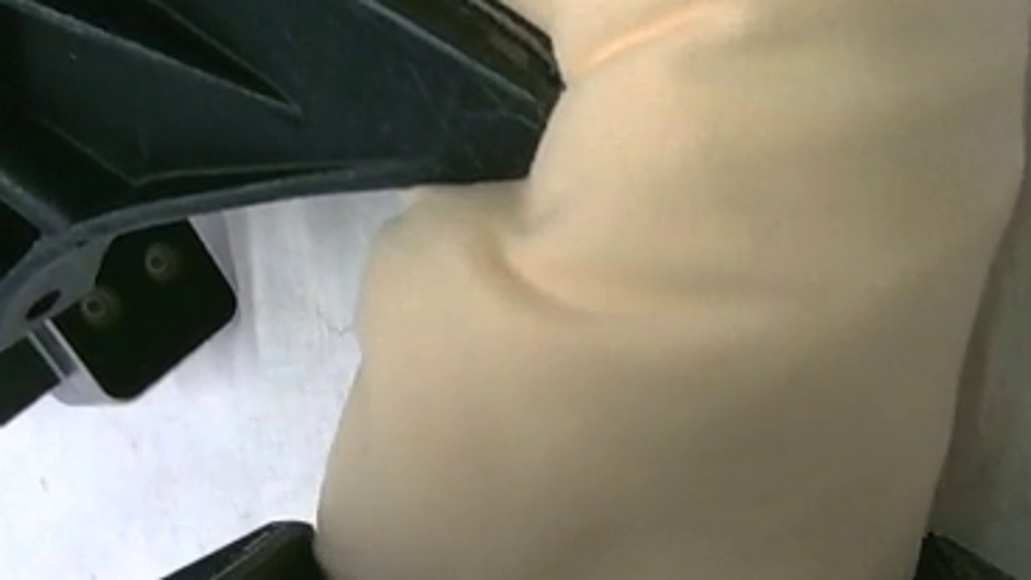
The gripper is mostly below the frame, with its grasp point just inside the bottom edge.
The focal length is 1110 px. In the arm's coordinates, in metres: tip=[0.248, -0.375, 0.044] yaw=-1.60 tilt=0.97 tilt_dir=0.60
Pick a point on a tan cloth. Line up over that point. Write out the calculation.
Tan cloth: pixel (648, 427)
Spot straight below the gripper: (610, 560)
Error right in the image ≈ 0.023 m
Error up in the image ≈ 0.023 m
Image right, in the arm's axes = (cos(yaw), sin(yaw)) = (cos(-1.60), sin(-1.60)) = (-0.029, -1.000)
Image up, in the arm's axes = (-sin(yaw), cos(yaw)) = (1.000, -0.029)
Move = error right × image right + error up × image up = 0.023 × (-0.029, -1.000) + 0.023 × (1.000, -0.029) = (0.022, -0.024) m
Target = tip + move = (0.248, -0.375) + (0.022, -0.024) = (0.270, -0.399) m
Length of the move = √(0.022² + (-0.024)²) = 0.033 m
Lined up before the move (within 0.02 m)? 0.033 ≥ 0.02, so no
